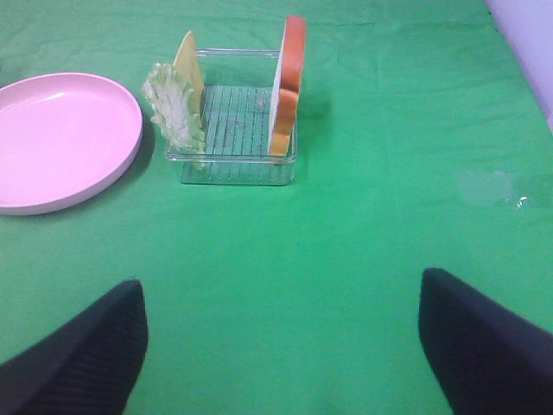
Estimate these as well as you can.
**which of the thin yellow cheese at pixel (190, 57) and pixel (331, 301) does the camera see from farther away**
The thin yellow cheese at pixel (190, 57)

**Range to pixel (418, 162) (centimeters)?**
About 48.8 centimeters

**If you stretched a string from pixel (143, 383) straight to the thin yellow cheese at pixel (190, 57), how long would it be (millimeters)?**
About 355 millimeters

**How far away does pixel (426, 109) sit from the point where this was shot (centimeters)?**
About 54.8 centimeters

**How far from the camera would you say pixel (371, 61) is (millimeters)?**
About 616 millimeters

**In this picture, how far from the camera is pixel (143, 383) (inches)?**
About 13.1 inches

